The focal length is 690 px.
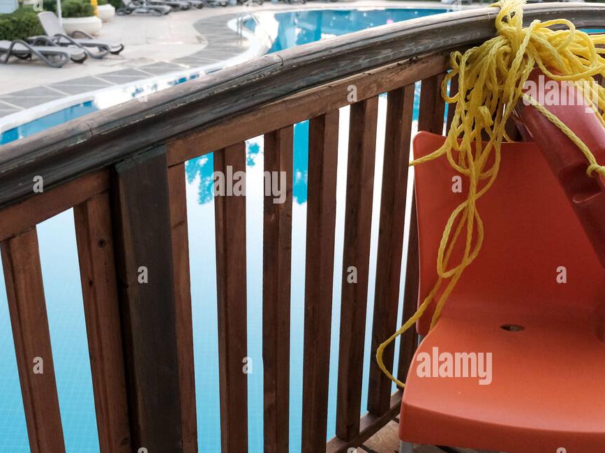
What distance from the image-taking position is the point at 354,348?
6.46 ft

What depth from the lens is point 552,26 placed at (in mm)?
2161

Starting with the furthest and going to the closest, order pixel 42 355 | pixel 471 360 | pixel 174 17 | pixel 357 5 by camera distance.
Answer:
pixel 357 5 > pixel 174 17 > pixel 471 360 > pixel 42 355

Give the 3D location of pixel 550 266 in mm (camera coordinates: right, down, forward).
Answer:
(754, 122, 2162)

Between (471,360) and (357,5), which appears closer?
(471,360)

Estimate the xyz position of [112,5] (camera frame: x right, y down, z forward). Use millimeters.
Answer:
(-6393, -7444, 22608)

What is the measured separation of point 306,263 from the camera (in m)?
1.76

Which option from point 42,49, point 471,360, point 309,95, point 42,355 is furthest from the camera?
point 42,49

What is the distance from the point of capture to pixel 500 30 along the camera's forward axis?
1.87 m

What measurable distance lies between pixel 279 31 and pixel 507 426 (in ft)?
59.9

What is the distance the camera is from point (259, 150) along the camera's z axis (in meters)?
9.01

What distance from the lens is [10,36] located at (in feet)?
46.0

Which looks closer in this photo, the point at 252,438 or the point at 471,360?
the point at 471,360

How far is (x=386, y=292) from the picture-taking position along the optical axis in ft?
6.85

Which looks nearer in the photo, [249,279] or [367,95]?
[367,95]

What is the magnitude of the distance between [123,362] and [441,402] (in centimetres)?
81

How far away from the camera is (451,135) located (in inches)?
71.8

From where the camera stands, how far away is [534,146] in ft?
6.78

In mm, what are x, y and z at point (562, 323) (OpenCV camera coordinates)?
(788, 293, 2161)

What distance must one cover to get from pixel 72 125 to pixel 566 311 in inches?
65.3

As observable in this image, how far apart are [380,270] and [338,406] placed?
1.42ft

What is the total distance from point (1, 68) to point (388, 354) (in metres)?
11.6

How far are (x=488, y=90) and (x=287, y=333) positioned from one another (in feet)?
2.72
